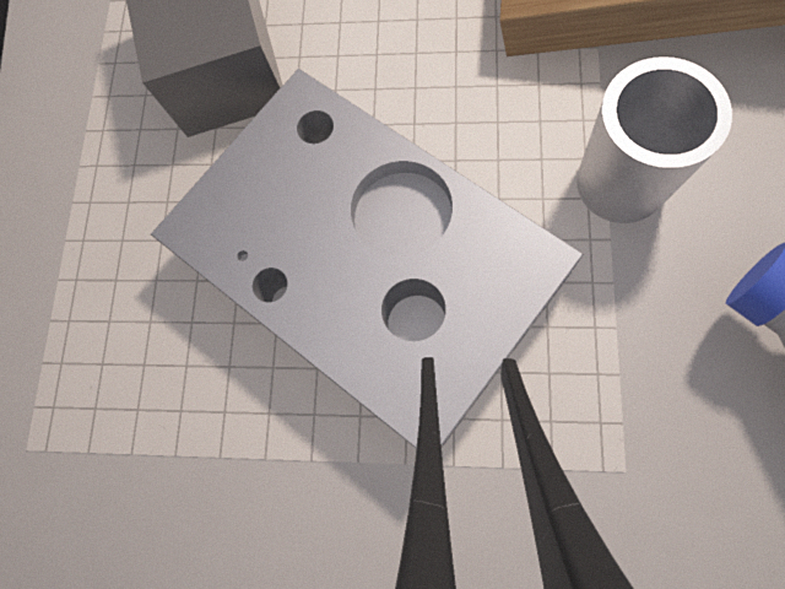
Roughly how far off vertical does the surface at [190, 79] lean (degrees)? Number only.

0

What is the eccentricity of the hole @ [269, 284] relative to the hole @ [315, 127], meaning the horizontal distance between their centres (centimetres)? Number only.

7

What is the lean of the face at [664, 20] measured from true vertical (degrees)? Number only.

0

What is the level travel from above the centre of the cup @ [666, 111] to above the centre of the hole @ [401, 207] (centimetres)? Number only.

10

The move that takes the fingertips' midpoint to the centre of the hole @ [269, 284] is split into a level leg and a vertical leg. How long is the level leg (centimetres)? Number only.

9

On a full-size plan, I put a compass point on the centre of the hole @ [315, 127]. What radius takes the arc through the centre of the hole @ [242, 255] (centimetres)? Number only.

7

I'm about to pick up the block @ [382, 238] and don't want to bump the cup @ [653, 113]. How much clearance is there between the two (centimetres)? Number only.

3

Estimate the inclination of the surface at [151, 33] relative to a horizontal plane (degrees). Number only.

0

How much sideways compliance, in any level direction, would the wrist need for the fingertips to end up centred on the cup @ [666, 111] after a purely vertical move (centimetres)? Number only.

13

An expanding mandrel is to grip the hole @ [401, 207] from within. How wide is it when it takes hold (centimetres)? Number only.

4

